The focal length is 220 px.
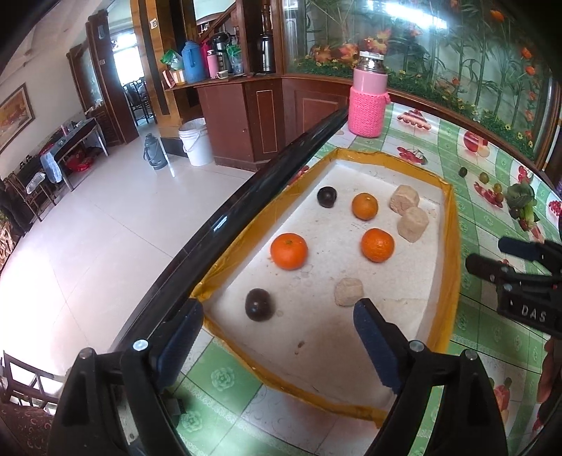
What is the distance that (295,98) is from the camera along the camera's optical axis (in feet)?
3.71

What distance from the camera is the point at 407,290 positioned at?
18.0 centimetres

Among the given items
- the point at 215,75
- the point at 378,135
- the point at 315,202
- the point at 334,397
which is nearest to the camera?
the point at 334,397

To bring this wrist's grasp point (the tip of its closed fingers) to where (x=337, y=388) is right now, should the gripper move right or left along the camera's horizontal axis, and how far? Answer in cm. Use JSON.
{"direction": "right", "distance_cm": 4.6}

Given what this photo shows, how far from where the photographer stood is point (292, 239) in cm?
19.5

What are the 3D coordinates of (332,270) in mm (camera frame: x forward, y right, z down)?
(203, 53, 28)

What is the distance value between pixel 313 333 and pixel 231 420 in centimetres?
10.1

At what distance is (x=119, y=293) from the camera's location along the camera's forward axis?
3.277 ft

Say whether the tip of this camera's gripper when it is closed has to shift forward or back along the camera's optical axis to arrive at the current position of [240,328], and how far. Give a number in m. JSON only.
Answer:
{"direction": "forward", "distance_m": 0.042}

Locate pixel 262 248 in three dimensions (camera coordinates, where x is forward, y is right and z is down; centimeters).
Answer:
(22.3, -1.5, 0.7)

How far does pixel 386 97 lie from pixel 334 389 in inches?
17.83

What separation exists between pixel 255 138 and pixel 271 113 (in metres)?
0.21

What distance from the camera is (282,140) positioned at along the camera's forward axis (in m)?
1.43

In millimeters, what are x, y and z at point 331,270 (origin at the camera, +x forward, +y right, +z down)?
(204, 53, 28)

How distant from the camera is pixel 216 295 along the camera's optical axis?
18.5 centimetres

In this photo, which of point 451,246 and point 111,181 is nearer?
point 451,246

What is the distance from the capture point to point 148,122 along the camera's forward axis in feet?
9.88

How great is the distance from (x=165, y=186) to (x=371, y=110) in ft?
5.58

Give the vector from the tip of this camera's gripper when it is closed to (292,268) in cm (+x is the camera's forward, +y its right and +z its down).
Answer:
(6.5, 1.4, -1.1)

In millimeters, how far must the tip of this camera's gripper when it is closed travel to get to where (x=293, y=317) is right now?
57

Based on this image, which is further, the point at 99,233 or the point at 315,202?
the point at 99,233

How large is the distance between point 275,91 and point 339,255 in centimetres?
131.7

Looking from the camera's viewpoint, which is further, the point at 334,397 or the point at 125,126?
the point at 125,126

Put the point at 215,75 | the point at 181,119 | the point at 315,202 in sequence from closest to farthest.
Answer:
the point at 315,202 → the point at 215,75 → the point at 181,119

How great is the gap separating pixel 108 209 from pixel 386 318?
213.6 centimetres

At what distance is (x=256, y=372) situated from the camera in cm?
11.8

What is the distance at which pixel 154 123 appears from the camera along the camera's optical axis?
2.90 meters
